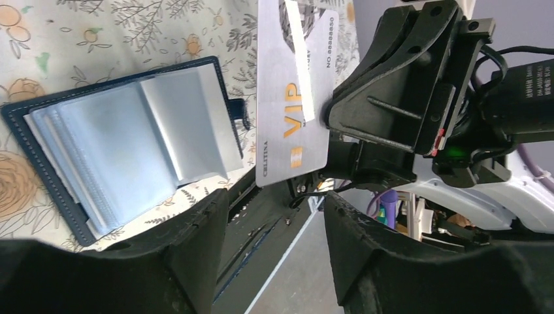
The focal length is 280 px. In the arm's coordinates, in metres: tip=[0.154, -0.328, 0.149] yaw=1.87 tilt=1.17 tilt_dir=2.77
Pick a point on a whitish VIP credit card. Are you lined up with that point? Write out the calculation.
Whitish VIP credit card: pixel (293, 137)
Going straight down, the gripper lands at: (143, 177)
Gap right in the image: about 0.003 m
Gap up in the image: about 0.031 m
Image right, in the arm's axes = (cos(yaw), sin(yaw)) = (cos(1.87), sin(1.87)) = (-0.295, 0.956)
Image up, in the arm's axes = (-sin(yaw), cos(yaw)) = (-0.956, -0.295)
Move = gap right * image right + gap up * image up = 0.003 * (-0.295, 0.956) + 0.031 * (-0.956, -0.295) = (-0.031, -0.006) m
Goal = tip + move = (0.154, -0.328) + (-0.031, -0.006) = (0.123, -0.334) m
Length of the move = sqrt((-0.031)^2 + (-0.006)^2) = 0.032 m
Lined up (within 0.02 m)? 0.032 >= 0.02, so no
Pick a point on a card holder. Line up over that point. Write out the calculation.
Card holder: pixel (16, 110)
Going straight down, the gripper lands at: (143, 177)
Gap right in the image: about -0.071 m
Gap up in the image: about 0.046 m
Image right, in the arm's axes = (cos(yaw), sin(yaw)) = (cos(1.87), sin(1.87)) = (-0.295, 0.956)
Image up, in the arm's axes = (-sin(yaw), cos(yaw)) = (-0.956, -0.295)
Move = gap right * image right + gap up * image up = -0.071 * (-0.295, 0.956) + 0.046 * (-0.956, -0.295) = (-0.023, -0.081) m
Goal = tip + move = (0.154, -0.328) + (-0.023, -0.081) = (0.131, -0.409) m
Length of the move = sqrt((-0.023)^2 + (-0.081)^2) = 0.084 m
Lined up already (within 0.02 m)? 0.084 >= 0.02, so no
